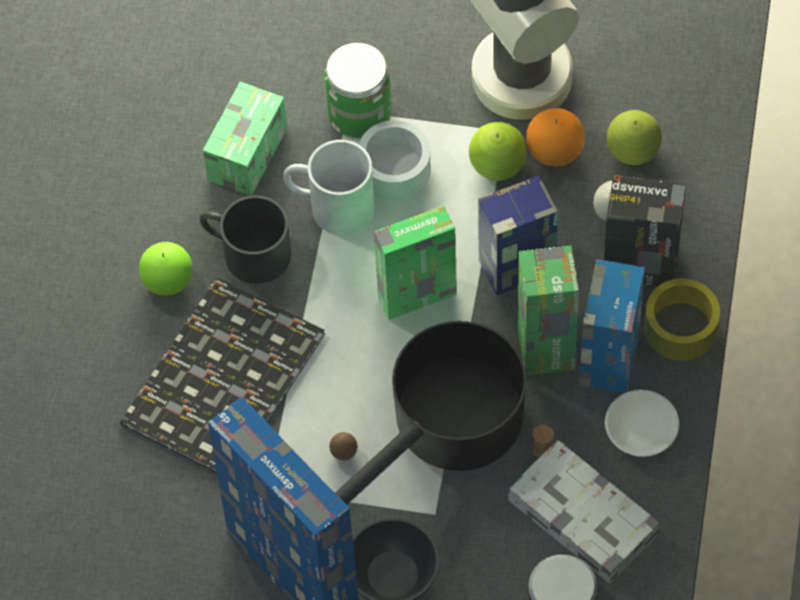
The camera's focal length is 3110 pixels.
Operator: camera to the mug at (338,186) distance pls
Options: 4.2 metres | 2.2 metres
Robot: 4.2 metres
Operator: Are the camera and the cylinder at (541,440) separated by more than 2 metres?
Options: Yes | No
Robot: Yes
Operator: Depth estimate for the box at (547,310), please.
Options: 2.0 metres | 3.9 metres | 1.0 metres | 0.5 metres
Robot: 3.9 metres
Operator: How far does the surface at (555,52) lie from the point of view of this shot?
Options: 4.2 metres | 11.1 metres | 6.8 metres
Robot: 4.2 metres
